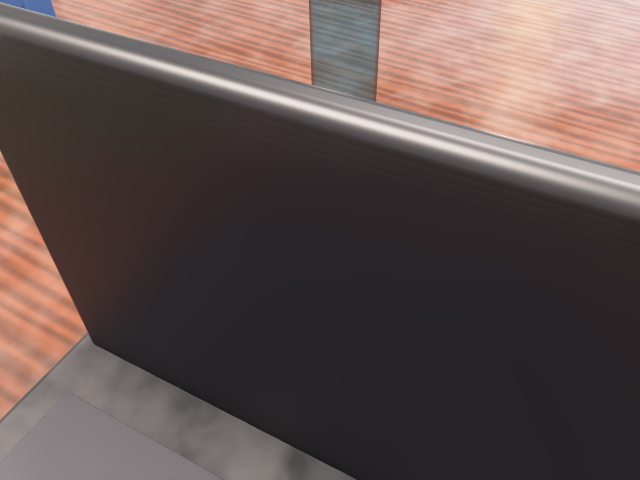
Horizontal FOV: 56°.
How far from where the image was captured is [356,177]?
213mm

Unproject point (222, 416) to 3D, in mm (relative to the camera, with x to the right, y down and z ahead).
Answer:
(-68, 122, 415)

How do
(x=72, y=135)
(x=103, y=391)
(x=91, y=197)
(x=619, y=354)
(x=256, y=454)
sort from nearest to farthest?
(x=619, y=354)
(x=72, y=135)
(x=91, y=197)
(x=256, y=454)
(x=103, y=391)

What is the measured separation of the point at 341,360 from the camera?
0.976ft

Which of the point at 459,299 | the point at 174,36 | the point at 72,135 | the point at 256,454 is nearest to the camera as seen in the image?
the point at 459,299

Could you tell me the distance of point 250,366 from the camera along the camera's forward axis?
1.154 ft

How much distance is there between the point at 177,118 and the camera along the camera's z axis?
24.0 centimetres

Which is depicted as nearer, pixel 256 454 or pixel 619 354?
pixel 619 354

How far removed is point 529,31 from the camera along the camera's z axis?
0.849m

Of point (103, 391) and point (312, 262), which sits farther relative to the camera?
point (103, 391)

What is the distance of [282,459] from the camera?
392 mm

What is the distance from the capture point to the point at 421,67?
0.782 m

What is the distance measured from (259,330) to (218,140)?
12.0cm

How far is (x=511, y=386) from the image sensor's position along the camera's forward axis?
24.5 centimetres

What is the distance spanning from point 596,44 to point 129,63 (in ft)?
2.506

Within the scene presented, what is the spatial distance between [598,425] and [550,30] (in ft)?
2.464

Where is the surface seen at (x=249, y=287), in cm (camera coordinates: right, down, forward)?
(-3.5, 2.4, 29.6)

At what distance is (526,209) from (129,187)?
0.622ft

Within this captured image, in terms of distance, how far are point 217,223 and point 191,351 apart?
0.136m

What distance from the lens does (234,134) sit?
230mm

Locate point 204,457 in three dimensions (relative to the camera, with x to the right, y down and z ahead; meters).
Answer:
(-0.076, 0.143, 0.394)

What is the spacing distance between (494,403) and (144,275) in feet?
0.663

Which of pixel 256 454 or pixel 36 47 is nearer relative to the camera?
pixel 36 47
